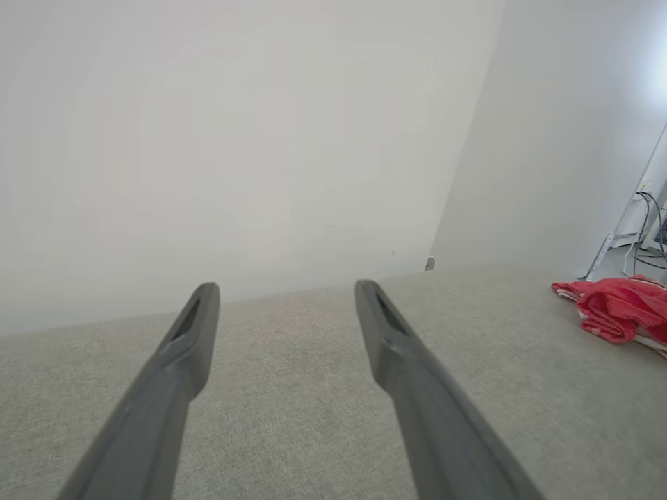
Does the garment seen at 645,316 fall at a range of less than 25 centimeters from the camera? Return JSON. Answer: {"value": false}
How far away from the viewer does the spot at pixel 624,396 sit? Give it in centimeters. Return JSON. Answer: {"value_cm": 27.9}
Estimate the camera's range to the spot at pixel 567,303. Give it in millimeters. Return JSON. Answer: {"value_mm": 401}
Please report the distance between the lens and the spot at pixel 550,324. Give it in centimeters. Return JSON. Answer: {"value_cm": 35.9}
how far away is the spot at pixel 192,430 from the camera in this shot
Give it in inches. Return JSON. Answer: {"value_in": 7.9}
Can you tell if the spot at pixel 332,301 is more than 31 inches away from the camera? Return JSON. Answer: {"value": false}
